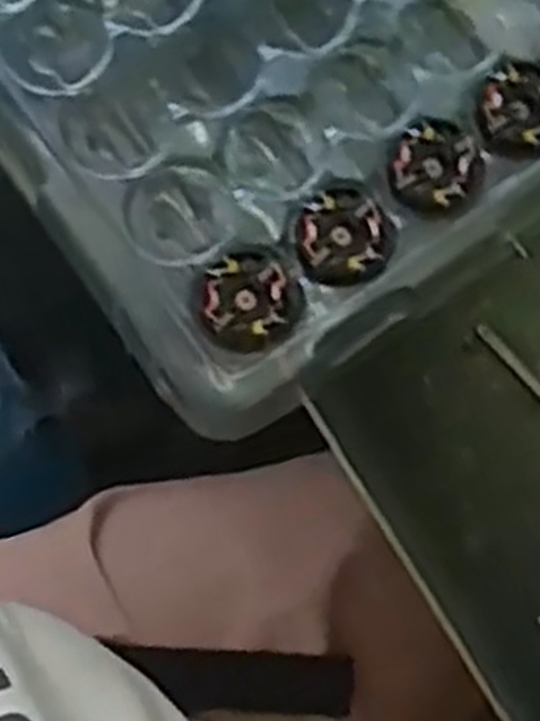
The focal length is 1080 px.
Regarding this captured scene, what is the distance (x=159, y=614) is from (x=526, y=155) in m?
0.264

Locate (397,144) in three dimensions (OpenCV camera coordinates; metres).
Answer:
(0.044, -0.075, 0.368)

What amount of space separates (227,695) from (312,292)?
0.691 feet

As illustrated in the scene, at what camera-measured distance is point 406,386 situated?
1.193 feet

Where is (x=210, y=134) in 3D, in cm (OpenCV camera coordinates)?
(-2.1, -7.9, 37.3)

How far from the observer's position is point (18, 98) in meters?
0.371

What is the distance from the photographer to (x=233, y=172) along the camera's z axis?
373 millimetres

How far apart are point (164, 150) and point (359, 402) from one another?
0.359 feet

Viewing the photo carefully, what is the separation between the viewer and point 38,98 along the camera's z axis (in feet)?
1.219

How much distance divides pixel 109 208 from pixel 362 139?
9.1 cm

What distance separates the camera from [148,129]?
14.61 inches

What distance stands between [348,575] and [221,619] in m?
0.061

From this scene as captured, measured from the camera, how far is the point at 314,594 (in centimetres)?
49.9

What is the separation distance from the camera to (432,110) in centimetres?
37.2

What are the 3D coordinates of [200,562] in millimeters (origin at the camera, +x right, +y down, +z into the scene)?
(-32, 95, 523)

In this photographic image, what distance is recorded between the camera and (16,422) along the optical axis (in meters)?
0.886

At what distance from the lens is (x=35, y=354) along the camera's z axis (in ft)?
3.036

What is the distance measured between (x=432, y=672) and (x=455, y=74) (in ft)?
0.931
